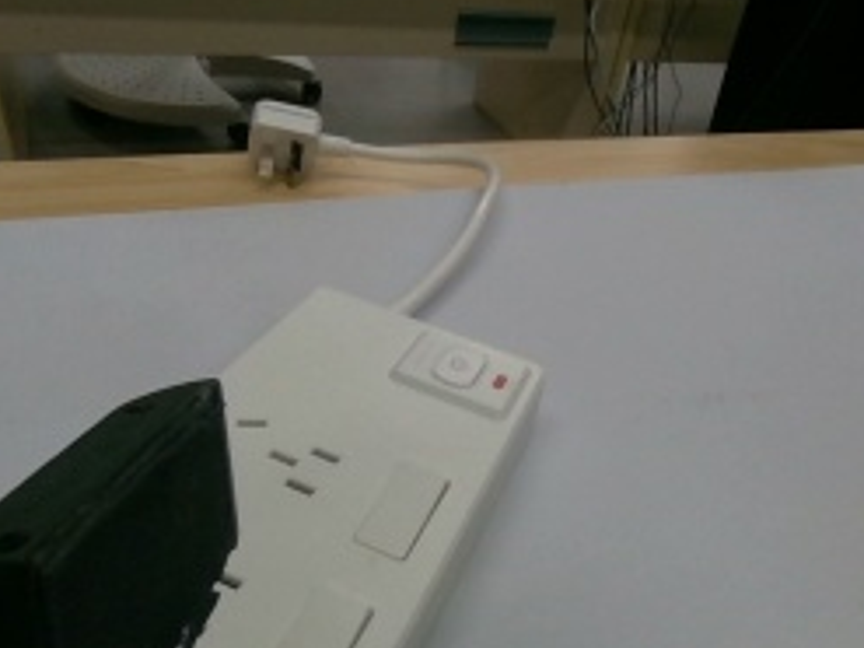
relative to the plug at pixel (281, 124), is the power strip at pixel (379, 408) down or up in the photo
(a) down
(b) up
a

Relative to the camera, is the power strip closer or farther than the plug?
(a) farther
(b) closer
b

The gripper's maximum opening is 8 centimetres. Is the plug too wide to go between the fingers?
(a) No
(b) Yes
a

